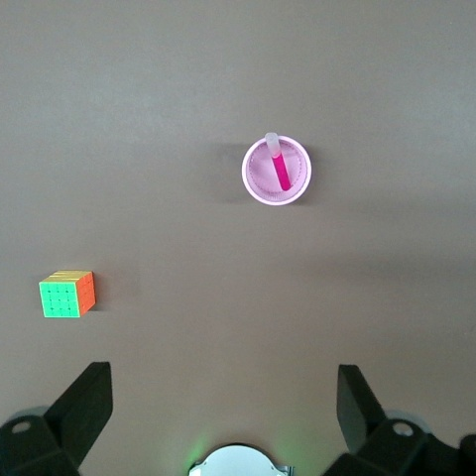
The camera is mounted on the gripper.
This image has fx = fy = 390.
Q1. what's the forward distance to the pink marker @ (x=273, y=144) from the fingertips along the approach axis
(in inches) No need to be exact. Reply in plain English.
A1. Only counting the approach direction, the pink marker @ (x=273, y=144) is forward of the fingertip plane by 13 inches.

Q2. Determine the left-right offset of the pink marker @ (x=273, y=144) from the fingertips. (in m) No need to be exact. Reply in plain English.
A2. The lateral offset of the pink marker @ (x=273, y=144) from the gripper fingertips is 0.04 meters right.

